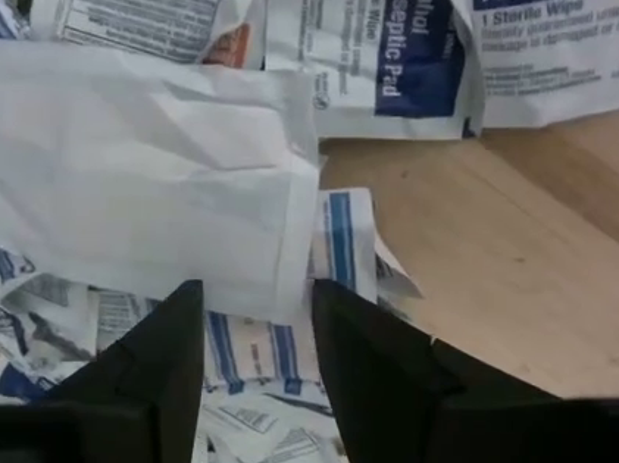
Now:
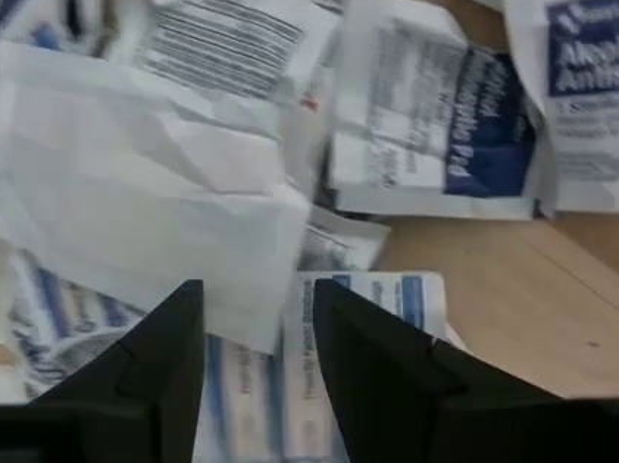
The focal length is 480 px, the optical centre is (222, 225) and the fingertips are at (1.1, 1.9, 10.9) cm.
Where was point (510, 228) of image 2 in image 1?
[441, 148]
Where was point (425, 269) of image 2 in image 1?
[354, 187]
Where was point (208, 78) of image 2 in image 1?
[148, 8]
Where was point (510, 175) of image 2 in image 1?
[441, 94]
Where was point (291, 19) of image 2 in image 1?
out of view
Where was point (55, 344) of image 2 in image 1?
out of view
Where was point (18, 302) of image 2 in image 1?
out of view
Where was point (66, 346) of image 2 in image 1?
[11, 288]
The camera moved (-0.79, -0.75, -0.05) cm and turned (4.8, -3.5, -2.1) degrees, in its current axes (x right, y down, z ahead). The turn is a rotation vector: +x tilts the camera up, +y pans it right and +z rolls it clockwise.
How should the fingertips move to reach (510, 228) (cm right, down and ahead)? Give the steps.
Same point in image 1: (441, 148)
Lens distortion: small
With the camera's turn undone = (441, 148) rotated by (-4.8, 3.5, 2.1) degrees = (477, 196)
Disparity in x = 477 - 510 = -33 px
Pixels from centre = 477 - 222 = 255 px
Depth = (focal length * move right - pixels from centre * move ahead) / disparity = (480 * (-0.79) - 255 * (-0.05)) / (-33) = (-379.2 - (-12.75)) / (-33) = -366.45 / (-33) = 11.1 cm
Right of the camera = (x - centre x) * depth / focal length = (510 - 222) * 11.1 / 480 = 6.7 cm
Down from the camera = (y - centre y) * depth / focal length = (228 - 225) * 11.1 / 480 = 0.1 cm
From the fingertips = (right, down, depth) - fingertips = (6.7, 0.1, 11.1) - (1.1, 1.9, 10.9) = (5.6, -1.8, 0.2) cm
Would the fingertips close on that exact spot? no
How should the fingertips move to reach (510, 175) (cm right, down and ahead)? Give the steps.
Same point in image 1: (441, 94)
Lens distortion: small
With the camera's turn undone = (441, 94) rotated by (-4.8, 3.5, 2.1) degrees = (477, 142)
Disparity in x = 477 - 510 = -33 px
Pixels from centre = 477 - 222 = 255 px
Depth = (focal length * move right - pixels from centre * move ahead) / disparity = (480 * (-0.79) - 255 * (-0.05)) / (-33) = (-379.2 - (-12.75)) / (-33) = -366.45 / (-33) = 11.1 cm
Right of the camera = (x - centre x) * depth / focal length = (510 - 222) * 11.1 / 480 = 6.7 cm
Down from the camera = (y - centre y) * depth / focal length = (175 - 225) * 11.1 / 480 = -1.2 cm
From the fingertips = (right, down, depth) - fingertips = (6.7, -1.2, 11.1) - (1.1, 1.9, 10.9) = (5.6, -3.1, 0.2) cm
Would the fingertips close on that exact spot? no
